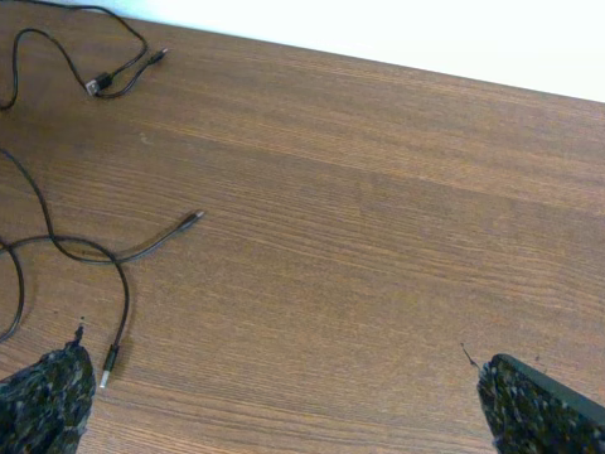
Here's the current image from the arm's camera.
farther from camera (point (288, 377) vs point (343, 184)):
Point (343, 184).
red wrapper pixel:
No red wrapper in this image.
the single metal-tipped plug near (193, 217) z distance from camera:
40 centimeters.
